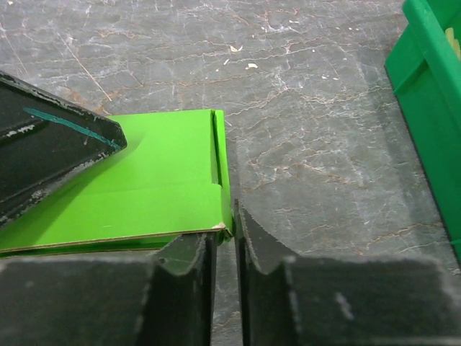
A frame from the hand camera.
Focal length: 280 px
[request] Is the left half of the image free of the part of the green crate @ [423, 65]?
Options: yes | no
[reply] yes
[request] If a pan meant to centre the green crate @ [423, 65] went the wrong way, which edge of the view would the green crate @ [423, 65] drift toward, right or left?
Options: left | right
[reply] right
